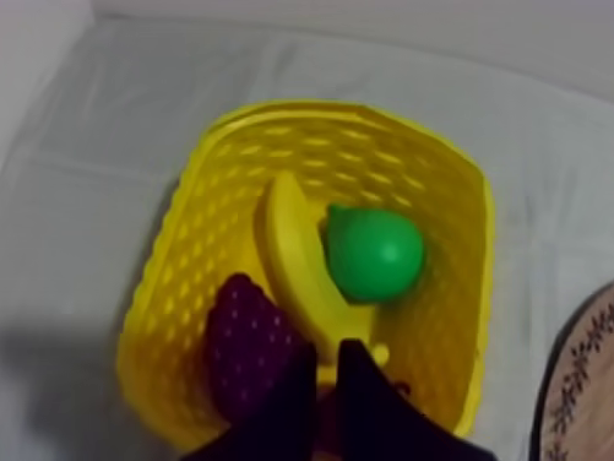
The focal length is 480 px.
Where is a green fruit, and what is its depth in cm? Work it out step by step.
Position in the image: (374, 237)
Opposite edges: (328, 251), (423, 260)
Size in pixels = √((423 − 328)² + (260 − 251)²) = 95 px
Actual size ≈ 7.2 cm
Depth = focal length × actual size / size in pixels = 480 × 7.2 / 95 = 36.4 cm
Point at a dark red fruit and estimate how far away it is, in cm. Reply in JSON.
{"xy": [254, 340], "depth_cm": 30.4}
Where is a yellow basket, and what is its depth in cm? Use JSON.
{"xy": [365, 158], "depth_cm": 35.7}
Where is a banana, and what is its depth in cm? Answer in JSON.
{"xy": [331, 320], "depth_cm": 33.4}
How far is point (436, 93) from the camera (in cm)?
48.2
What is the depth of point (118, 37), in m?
0.515
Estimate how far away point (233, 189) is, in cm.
34.7
